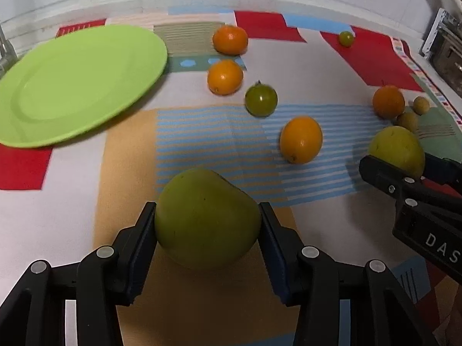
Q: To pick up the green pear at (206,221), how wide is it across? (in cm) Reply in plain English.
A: For the green pear at (206,221), the width is 4.5 cm.
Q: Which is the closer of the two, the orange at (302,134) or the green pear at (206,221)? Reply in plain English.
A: Of the orange at (302,134) and the green pear at (206,221), nearest the camera position is the green pear.
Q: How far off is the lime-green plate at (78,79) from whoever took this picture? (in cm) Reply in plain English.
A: The lime-green plate at (78,79) sits 22.1 cm from the camera.
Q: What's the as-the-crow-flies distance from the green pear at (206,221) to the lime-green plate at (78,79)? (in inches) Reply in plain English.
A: distance from the green pear at (206,221) to the lime-green plate at (78,79) is roughly 8.6 in
